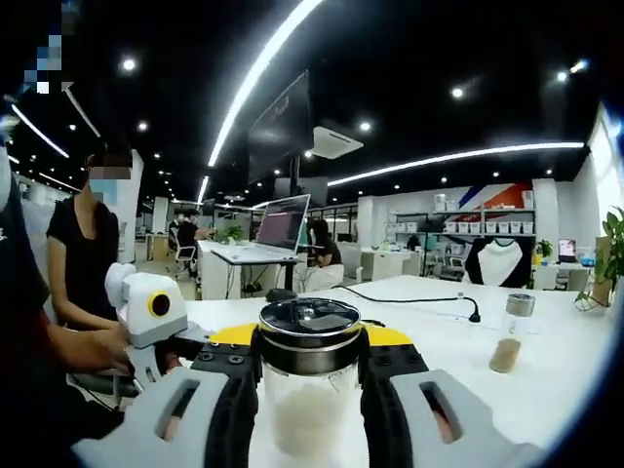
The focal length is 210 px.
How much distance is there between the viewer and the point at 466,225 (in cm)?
381.0

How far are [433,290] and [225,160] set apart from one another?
5.072 m

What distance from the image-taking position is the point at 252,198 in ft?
17.805

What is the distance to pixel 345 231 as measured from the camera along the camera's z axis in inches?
230.64

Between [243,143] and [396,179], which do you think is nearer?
[243,143]

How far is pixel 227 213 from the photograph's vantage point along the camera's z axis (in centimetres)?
539.3

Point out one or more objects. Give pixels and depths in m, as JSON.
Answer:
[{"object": "lid", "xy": [309, 322], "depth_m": 0.092}]

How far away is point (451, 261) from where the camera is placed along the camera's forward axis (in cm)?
358.9

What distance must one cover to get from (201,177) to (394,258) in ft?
18.495

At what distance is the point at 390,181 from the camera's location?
5306 millimetres

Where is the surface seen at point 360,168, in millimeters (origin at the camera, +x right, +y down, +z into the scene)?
(1226, -1611, 4773)

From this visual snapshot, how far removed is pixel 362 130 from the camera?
2915mm

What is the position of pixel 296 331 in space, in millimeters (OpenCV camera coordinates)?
(-6, 43, 84)

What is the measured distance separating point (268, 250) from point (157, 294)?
2.439ft

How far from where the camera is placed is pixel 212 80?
192.5cm

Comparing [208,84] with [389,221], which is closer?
[208,84]

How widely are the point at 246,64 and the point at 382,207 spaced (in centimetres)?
513.1

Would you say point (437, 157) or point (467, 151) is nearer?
point (467, 151)
